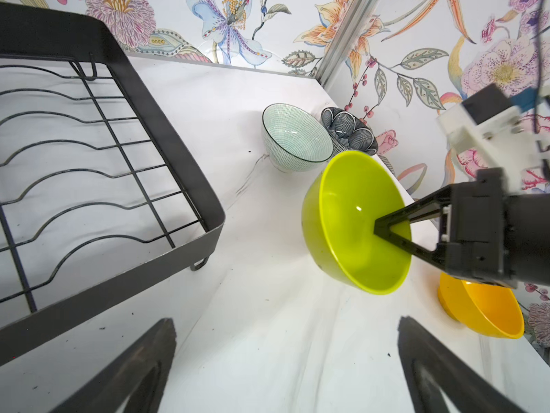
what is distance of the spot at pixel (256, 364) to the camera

211 millimetres

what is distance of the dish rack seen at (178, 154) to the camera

228 millimetres

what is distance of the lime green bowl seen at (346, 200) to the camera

250 millimetres

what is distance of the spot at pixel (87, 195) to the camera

212 millimetres

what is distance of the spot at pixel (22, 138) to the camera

213 millimetres

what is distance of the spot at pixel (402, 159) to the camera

539 millimetres

